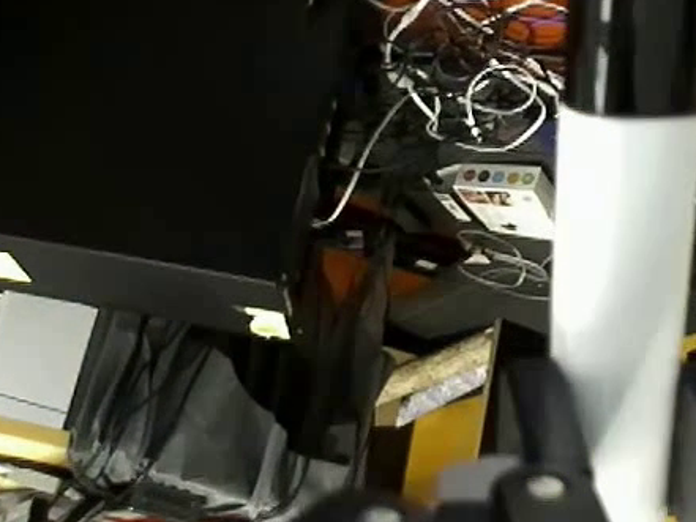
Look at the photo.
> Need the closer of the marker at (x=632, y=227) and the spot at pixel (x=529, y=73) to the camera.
The marker at (x=632, y=227).
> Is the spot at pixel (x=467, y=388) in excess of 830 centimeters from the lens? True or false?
False.
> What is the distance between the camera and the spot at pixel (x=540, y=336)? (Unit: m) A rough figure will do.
Approximately 3.12 meters.
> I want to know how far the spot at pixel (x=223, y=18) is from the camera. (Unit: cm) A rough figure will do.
Approximately 164 centimeters.
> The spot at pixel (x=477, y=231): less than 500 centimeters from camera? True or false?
True.
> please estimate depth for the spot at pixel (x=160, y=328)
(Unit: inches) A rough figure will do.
Approximately 70 inches.
